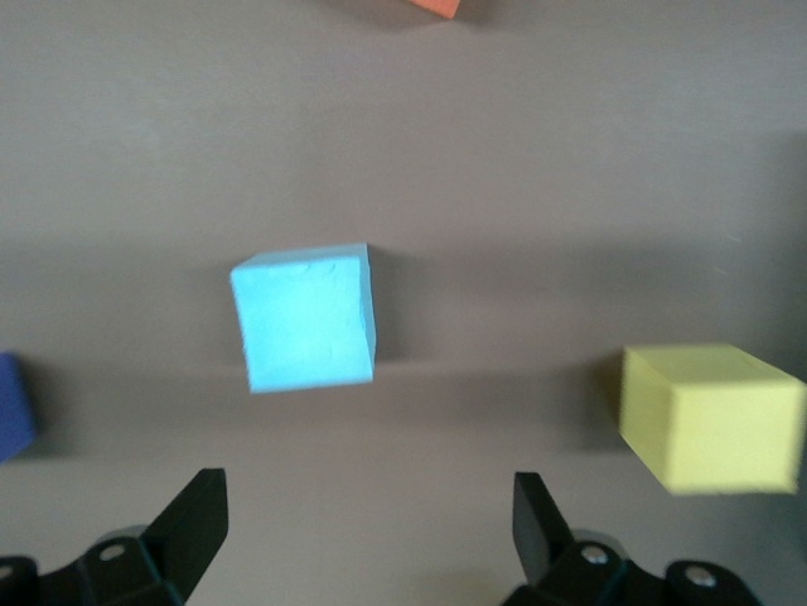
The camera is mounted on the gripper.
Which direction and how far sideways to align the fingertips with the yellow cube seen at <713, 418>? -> right by 0.167 metres
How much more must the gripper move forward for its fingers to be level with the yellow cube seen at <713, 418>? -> 0.080 metres
